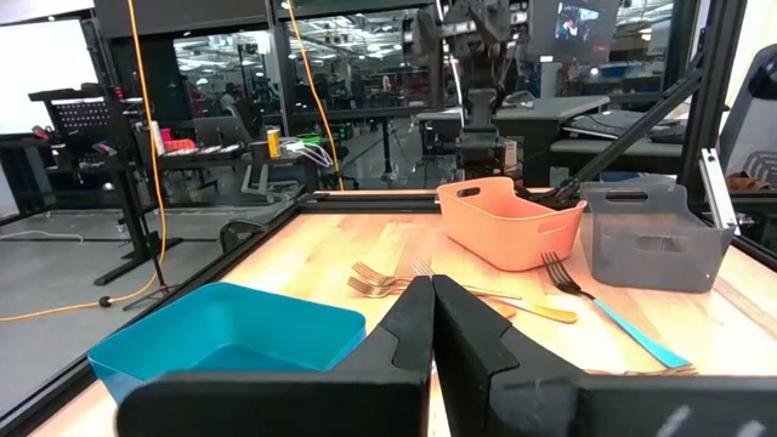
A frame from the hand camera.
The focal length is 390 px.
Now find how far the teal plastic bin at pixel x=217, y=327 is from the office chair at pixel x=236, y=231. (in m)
0.302
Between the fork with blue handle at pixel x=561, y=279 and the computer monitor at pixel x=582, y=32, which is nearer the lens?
fork with blue handle
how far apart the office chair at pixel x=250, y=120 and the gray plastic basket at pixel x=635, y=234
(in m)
3.139
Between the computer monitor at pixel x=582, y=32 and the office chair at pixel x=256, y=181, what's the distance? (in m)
2.589
